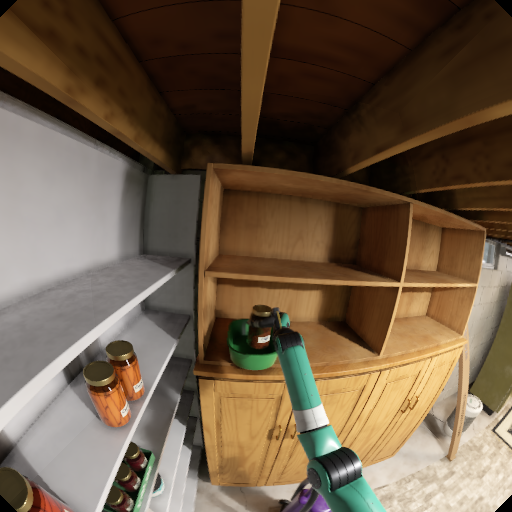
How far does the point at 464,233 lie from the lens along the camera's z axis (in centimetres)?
91.8

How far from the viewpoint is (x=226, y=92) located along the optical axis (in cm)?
58.0

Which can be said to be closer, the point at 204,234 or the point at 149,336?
the point at 204,234

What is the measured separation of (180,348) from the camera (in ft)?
3.607

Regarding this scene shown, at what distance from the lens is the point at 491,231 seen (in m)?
1.026

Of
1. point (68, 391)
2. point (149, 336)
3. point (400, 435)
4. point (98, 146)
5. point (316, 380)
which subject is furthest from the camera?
point (400, 435)

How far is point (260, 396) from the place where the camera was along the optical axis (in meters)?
0.729

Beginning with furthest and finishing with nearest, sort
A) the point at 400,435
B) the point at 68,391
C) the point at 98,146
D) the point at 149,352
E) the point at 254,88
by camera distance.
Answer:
the point at 400,435
the point at 149,352
the point at 98,146
the point at 68,391
the point at 254,88

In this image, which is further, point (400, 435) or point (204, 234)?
point (400, 435)

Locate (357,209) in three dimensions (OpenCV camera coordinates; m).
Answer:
(0.573, -0.262, 1.078)

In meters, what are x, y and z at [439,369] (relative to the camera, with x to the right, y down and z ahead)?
(1.127, 0.697, 0.809)

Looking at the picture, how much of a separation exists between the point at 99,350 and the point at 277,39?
1130 mm

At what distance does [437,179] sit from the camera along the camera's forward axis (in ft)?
1.818

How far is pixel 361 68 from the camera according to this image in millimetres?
356

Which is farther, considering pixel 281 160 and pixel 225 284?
pixel 225 284

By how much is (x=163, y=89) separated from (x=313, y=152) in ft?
2.605

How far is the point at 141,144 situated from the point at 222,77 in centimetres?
33.5

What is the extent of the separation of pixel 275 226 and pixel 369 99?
2.420ft

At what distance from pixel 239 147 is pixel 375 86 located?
2.382 ft

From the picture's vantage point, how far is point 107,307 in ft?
1.185

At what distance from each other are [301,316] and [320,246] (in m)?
0.409

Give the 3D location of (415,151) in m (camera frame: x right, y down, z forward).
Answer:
(0.695, -0.456, 0.655)

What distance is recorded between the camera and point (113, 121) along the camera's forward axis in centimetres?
36.7
